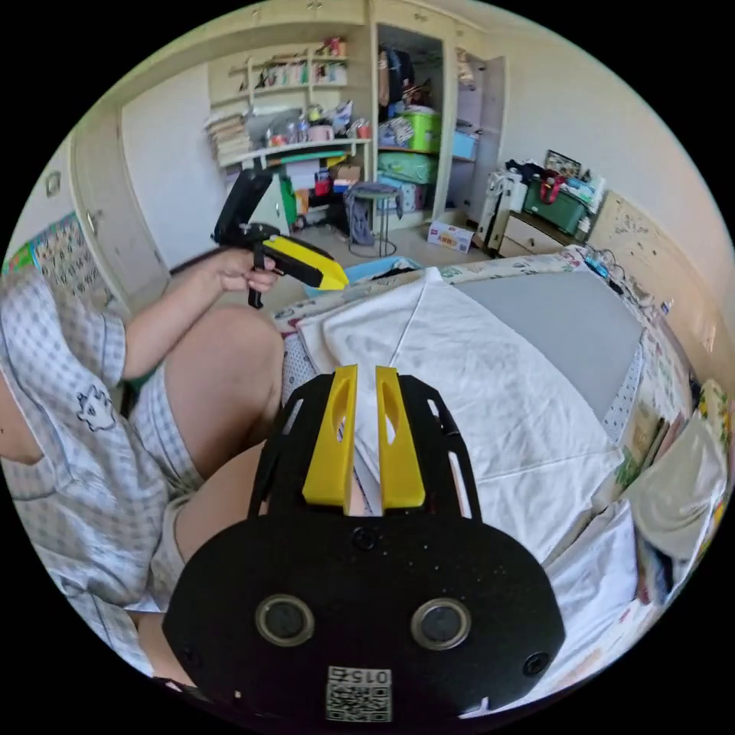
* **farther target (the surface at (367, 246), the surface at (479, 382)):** The surface at (367, 246)
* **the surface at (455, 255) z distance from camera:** 1.85 m
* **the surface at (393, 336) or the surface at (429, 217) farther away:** The surface at (429, 217)
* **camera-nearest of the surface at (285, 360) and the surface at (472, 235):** The surface at (285, 360)
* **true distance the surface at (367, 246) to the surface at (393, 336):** 1.92 m
